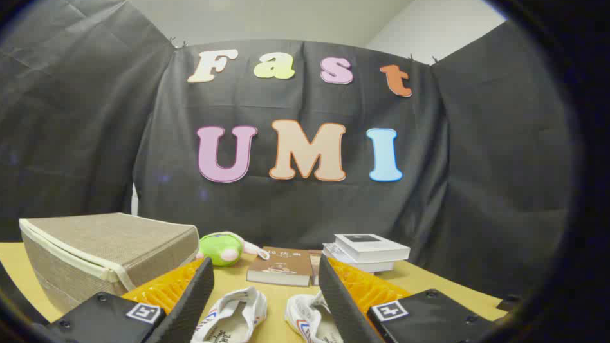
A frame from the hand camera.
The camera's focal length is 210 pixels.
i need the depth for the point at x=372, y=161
approx. 101.5 centimeters
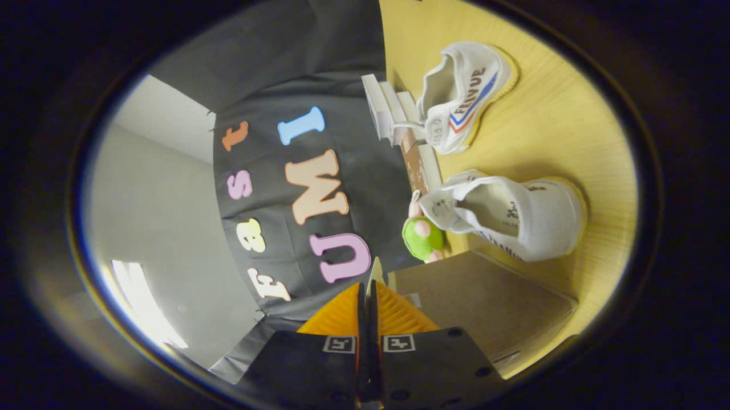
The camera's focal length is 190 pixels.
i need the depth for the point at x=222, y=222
approx. 103.3 centimeters
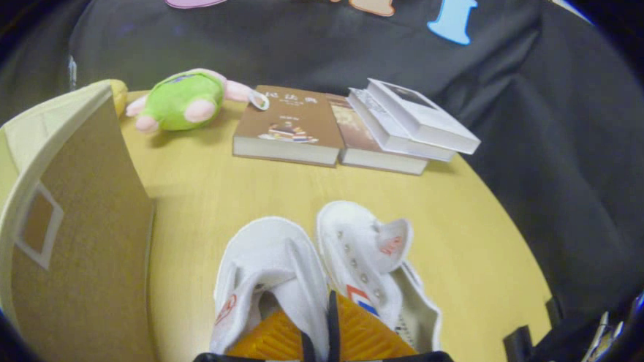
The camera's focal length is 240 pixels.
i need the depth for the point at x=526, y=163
approx. 67.4 centimeters
